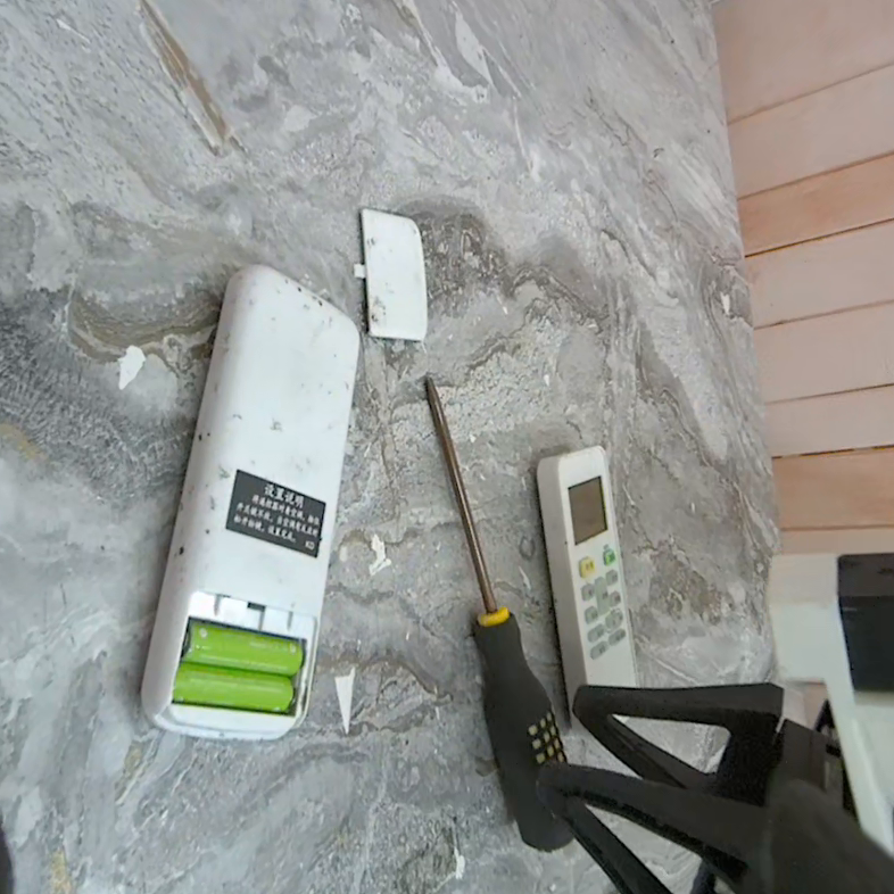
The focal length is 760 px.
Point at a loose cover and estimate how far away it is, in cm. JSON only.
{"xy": [392, 273], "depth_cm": 31.1}
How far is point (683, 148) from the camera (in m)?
0.601
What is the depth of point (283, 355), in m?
0.247
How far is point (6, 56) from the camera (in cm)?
20.8
